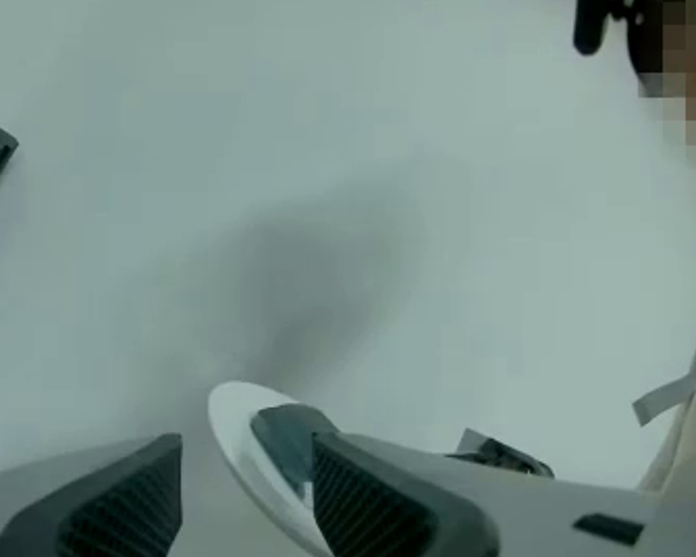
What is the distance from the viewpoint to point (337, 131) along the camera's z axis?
1.756 feet

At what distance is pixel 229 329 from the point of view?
46.8 centimetres

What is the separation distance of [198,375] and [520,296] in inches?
23.81

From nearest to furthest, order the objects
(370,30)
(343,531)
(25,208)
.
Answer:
(343,531) < (25,208) < (370,30)

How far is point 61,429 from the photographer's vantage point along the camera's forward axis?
372mm

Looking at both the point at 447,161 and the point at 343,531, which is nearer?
the point at 343,531

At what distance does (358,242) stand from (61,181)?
1.813 feet

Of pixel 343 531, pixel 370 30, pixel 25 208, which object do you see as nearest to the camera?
pixel 343 531

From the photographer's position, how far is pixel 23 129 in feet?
1.220

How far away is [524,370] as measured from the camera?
605 mm

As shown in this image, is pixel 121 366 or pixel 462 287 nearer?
pixel 121 366

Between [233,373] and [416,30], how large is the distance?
2.559 feet

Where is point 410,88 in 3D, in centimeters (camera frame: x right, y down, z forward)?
(13.7, -36.4, 58.0)

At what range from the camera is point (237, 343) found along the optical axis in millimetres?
471

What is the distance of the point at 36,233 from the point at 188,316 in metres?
0.341

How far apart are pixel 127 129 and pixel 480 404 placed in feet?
2.700

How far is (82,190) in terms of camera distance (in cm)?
40.9

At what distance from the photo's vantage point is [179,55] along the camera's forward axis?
18.42 inches

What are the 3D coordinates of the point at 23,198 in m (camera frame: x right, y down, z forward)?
(-0.588, -0.164, 0.372)

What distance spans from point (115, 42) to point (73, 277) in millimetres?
500

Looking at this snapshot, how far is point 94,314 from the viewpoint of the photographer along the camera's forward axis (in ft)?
1.333

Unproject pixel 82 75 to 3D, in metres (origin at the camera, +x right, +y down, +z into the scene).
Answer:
(-0.495, -0.426, 0.411)

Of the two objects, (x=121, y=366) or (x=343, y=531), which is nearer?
(x=343, y=531)
